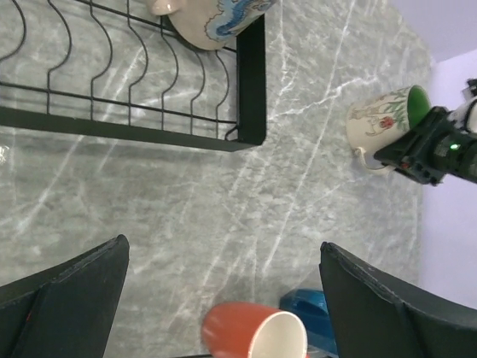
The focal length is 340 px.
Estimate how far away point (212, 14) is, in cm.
32.6
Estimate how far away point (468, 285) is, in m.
0.75
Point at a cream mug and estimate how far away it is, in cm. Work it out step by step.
Position in the image: (377, 121)
Edges: (350, 145), (417, 123)
Size in pixels = √((417 - 350)² + (145 - 123)²) = 71 px
Actual size ≈ 11.5 cm
Depth = focal length · actual size / size in pixels = 340 · 11.5 / 71 = 55.1 cm
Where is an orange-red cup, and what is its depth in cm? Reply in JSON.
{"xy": [236, 326], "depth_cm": 34.6}
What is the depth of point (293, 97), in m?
0.51
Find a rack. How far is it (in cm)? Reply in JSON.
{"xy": [83, 67], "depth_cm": 32.1}
